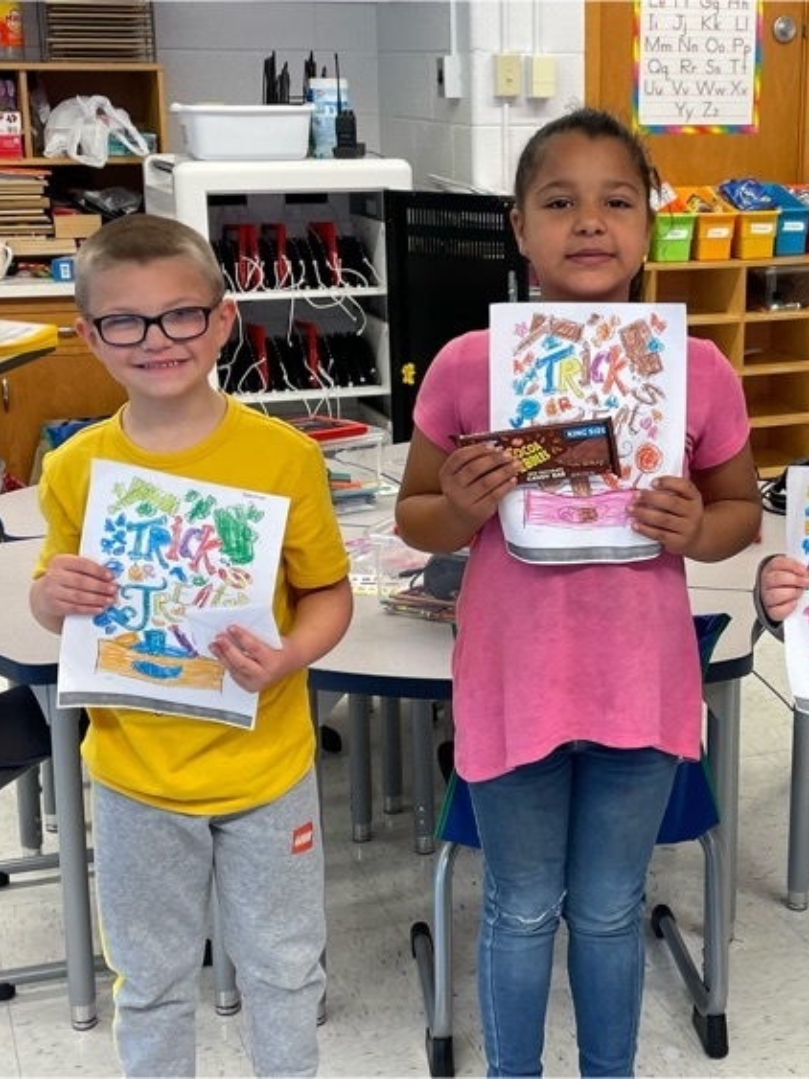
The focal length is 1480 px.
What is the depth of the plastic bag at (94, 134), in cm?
470.7
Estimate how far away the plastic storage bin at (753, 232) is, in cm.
468.4
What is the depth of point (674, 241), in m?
4.574
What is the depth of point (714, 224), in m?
4.641
